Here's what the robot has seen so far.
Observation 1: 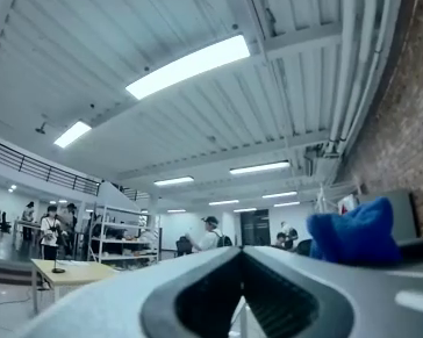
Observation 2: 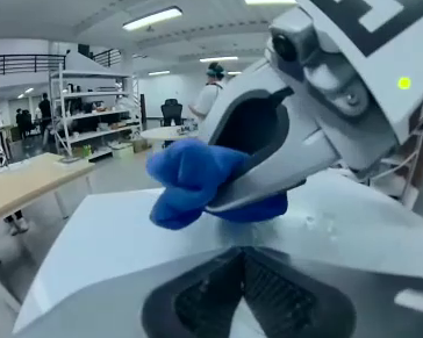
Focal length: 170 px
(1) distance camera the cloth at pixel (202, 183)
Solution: approx. 0.12 meters
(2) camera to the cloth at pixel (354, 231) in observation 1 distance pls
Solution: approx. 0.08 meters
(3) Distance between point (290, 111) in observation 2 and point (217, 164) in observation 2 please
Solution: approx. 0.06 meters
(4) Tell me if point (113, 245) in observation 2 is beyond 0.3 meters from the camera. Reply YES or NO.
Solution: NO
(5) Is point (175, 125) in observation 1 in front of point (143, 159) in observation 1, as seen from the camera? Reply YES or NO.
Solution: YES
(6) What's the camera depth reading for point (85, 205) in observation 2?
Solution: approx. 0.22 meters
